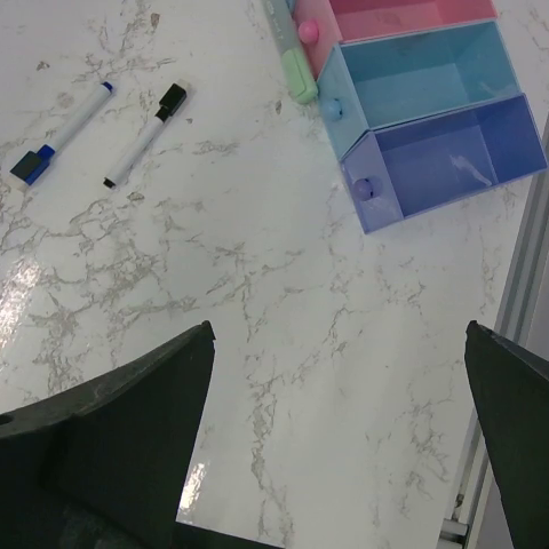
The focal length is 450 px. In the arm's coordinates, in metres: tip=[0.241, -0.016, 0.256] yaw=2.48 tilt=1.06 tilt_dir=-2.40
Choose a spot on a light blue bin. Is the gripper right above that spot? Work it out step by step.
Light blue bin: pixel (382, 82)
Going straight down, the gripper lands at: (255, 346)
Gap right in the image ~ 0.117 m
Gap up in the image ~ 0.261 m
Image right, in the arm's axes = (cos(yaw), sin(yaw)) = (cos(2.48), sin(2.48)) = (-0.789, 0.614)
Image up, in the arm's axes = (-sin(yaw), cos(yaw)) = (-0.614, -0.789)
Move = gap right * image right + gap up * image up = 0.117 * (-0.789, 0.614) + 0.261 * (-0.614, -0.789) = (-0.253, -0.134) m
New position = tip + move = (0.241, -0.016) + (-0.253, -0.134) = (-0.012, -0.150) m
Distance to move = sqrt((-0.253)**2 + (-0.134)**2) = 0.286 m
Lined up (within 0.02 m)? 0.286 >= 0.02, so no
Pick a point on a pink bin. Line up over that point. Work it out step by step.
Pink bin: pixel (326, 22)
Going straight down, the gripper lands at: (255, 346)
Gap right in the image ~ 0.042 m
Gap up in the image ~ 0.261 m
Image right, in the arm's axes = (cos(yaw), sin(yaw)) = (cos(2.48), sin(2.48)) = (-0.789, 0.614)
Image up, in the arm's axes = (-sin(yaw), cos(yaw)) = (-0.614, -0.789)
Move = gap right * image right + gap up * image up = 0.042 * (-0.789, 0.614) + 0.261 * (-0.614, -0.789) = (-0.193, -0.180) m
New position = tip + move = (0.241, -0.016) + (-0.193, -0.180) = (0.048, -0.196) m
Distance to move = sqrt((-0.193)**2 + (-0.180)**2) = 0.264 m
Lined up before the move (within 0.02 m)? 0.264 >= 0.02, so no
